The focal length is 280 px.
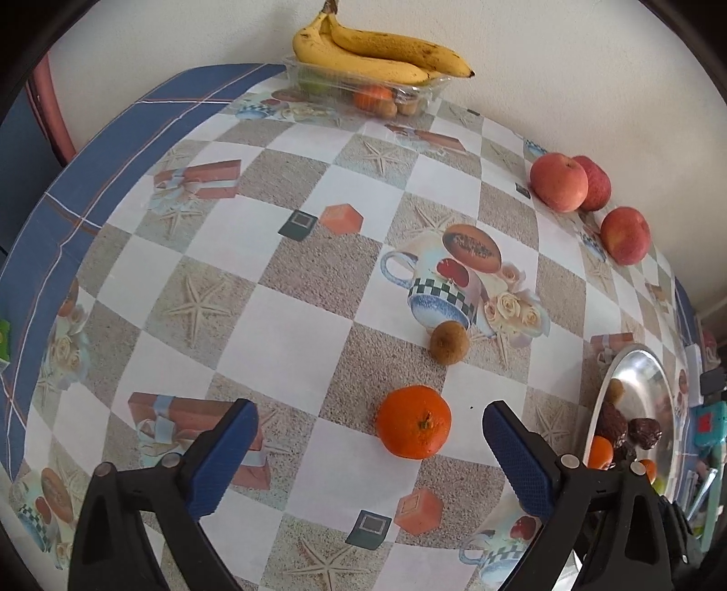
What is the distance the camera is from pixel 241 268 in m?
0.17

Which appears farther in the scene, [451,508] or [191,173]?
[191,173]

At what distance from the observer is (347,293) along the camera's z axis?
0.18 metres

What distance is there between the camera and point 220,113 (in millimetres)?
229

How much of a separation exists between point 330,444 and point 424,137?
30.2cm

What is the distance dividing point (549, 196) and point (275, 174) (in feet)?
0.92

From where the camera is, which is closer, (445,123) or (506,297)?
(506,297)

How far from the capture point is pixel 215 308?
15.8cm

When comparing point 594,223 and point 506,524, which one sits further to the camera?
point 594,223

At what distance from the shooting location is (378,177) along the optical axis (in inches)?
8.51

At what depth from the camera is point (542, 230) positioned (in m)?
0.23

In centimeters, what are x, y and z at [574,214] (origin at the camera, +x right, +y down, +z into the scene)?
(26.7, -13.7, 27.1)

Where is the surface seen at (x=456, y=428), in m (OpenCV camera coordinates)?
(0.055, 0.068, 0.158)

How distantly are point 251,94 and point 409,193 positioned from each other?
0.873ft

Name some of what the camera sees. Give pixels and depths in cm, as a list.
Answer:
- orange mandarin (414, 421): 12.6 cm
- small brown fruit (448, 342): 15.7 cm

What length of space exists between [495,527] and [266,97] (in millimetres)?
488

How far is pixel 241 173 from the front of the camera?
195 millimetres

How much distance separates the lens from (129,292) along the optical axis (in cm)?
14.8
